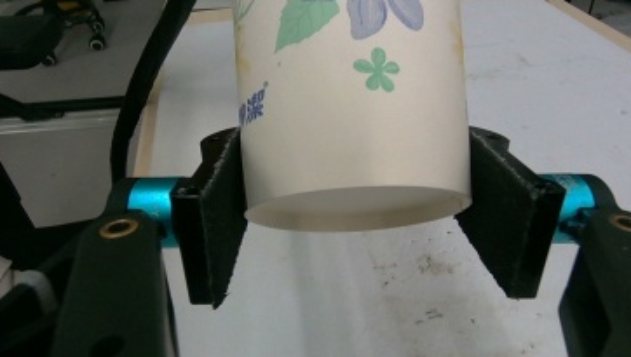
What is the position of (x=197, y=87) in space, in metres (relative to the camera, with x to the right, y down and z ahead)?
(-0.114, -0.088, 0.370)

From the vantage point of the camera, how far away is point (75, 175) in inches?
48.26

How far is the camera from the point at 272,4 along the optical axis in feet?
0.246

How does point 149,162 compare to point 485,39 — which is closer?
point 149,162

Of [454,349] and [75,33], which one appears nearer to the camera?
[454,349]

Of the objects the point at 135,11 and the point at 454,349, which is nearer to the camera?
the point at 454,349

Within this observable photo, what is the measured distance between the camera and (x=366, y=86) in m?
0.072

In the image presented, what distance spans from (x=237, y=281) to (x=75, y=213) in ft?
3.615

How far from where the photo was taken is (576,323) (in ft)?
0.228

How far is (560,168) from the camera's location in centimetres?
28.7

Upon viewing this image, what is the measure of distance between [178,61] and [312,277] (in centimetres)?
29.8

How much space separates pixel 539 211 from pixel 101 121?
1.607 meters

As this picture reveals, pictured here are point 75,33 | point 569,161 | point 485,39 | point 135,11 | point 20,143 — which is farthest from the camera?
point 135,11

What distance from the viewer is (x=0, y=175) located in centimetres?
49.6

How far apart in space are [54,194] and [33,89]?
0.701 meters

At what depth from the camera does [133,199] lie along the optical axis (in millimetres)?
79

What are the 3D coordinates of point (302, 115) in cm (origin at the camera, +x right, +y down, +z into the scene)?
(-0.3, -1.2, 7.5)

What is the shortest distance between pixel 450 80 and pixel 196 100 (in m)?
0.313

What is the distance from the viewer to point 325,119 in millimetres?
74

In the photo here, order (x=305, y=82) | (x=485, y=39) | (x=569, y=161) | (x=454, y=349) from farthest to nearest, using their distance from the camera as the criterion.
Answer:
(x=485, y=39) → (x=569, y=161) → (x=454, y=349) → (x=305, y=82)

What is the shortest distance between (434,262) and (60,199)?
1.250 m

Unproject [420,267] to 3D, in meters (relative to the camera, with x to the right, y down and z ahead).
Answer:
(0.064, 0.054, 0.229)

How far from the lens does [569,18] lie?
0.475 meters
